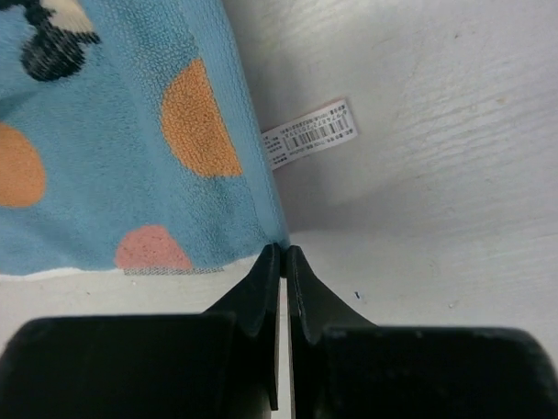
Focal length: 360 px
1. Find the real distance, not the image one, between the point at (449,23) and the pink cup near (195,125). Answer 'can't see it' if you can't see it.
can't see it
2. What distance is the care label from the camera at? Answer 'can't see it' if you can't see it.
about 14.2 centimeters
